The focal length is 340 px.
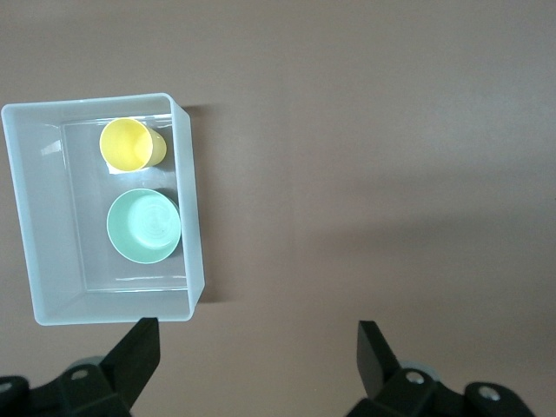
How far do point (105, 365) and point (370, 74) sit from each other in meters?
0.533

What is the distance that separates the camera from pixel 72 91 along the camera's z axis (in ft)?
1.803

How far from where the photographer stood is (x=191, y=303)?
49.7cm

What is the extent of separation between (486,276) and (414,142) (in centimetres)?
25.8

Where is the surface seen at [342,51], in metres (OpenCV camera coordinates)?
(0.097, -0.252, 0.525)

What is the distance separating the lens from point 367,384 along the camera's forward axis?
0.134m

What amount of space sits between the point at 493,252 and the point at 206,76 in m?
0.553

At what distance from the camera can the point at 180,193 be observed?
47.4 centimetres

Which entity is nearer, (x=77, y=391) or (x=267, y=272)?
(x=77, y=391)

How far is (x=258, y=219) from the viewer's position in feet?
1.853

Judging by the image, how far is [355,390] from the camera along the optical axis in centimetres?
59.8

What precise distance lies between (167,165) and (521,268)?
616 millimetres

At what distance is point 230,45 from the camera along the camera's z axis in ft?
1.741

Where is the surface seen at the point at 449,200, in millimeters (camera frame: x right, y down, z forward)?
(276, -20, 548)

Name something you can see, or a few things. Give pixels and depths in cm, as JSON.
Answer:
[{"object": "bin", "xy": [35, 217], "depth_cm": 50.7}, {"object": "bowl", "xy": [144, 227], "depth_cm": 57.2}, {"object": "cup", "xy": [130, 144], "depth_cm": 52.4}]

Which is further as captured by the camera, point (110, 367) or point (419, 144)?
point (419, 144)

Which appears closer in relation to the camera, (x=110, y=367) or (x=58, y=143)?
(x=110, y=367)

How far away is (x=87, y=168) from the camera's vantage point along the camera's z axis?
0.566 m
